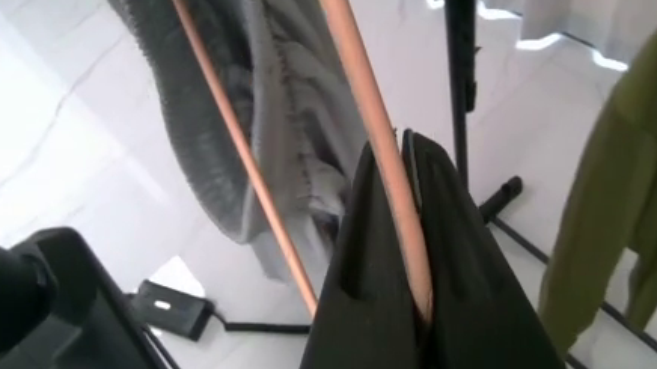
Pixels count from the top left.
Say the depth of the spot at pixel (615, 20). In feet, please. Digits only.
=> 4.0
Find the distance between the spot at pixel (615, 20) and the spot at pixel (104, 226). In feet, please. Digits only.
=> 5.0
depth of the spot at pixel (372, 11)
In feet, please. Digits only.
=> 5.6
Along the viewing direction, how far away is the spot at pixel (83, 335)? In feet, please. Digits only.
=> 1.5
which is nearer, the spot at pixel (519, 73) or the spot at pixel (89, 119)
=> spot at pixel (519, 73)
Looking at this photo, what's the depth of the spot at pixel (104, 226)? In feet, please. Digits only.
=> 4.8
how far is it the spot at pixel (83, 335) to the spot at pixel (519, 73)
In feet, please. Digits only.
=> 4.4
